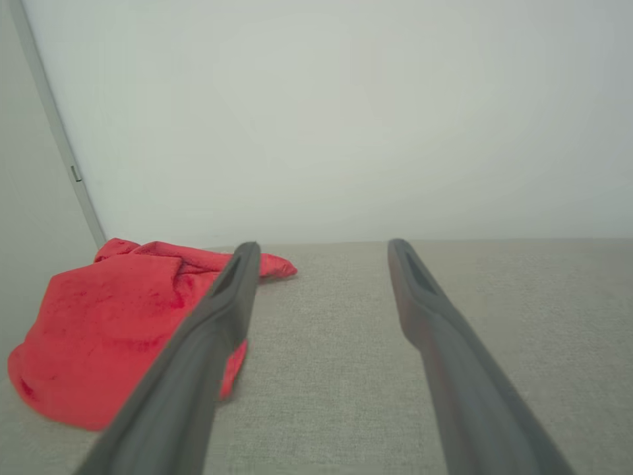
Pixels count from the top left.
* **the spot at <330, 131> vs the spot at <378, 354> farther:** the spot at <330, 131>
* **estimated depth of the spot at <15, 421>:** 28.2 cm
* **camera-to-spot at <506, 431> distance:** 5.1 cm
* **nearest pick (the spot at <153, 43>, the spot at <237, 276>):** the spot at <237, 276>
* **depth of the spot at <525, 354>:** 27.3 cm
